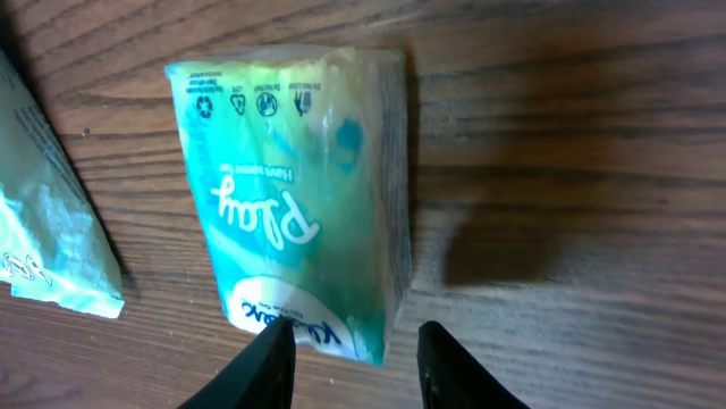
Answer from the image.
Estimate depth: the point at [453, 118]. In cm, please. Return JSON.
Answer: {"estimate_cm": 8.8}
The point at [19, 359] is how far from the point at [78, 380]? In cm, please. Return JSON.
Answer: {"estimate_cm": 5.6}
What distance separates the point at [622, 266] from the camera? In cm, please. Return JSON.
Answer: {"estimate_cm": 8.8}
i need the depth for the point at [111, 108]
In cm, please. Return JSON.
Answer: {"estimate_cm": 12.6}
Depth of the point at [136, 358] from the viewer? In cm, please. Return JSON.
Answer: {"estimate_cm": 18.5}
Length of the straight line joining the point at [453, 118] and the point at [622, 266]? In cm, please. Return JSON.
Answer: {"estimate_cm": 5.4}
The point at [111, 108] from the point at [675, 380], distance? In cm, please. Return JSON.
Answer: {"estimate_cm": 18.7}
